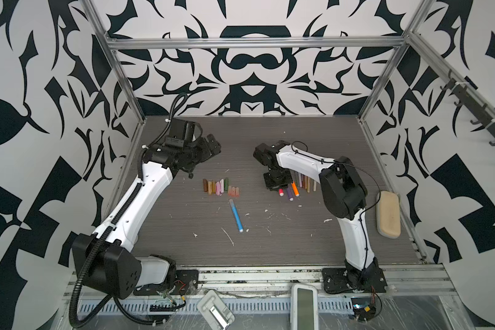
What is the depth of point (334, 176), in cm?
55.4
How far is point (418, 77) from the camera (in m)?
0.890
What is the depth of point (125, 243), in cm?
42.3
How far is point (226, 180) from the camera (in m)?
0.992
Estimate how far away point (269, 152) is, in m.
0.739
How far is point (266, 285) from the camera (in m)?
0.748
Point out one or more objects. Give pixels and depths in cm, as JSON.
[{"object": "small circuit board", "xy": [362, 307], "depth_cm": 71.9}, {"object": "white rectangular tablet device", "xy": [304, 311], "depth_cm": 66.6}, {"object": "blue highlighter pen", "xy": [232, 205], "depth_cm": 90.6}, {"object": "white clamp bracket", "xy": [211, 307], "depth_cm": 68.8}]
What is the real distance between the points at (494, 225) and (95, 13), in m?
1.410
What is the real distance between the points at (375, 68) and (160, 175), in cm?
102.5
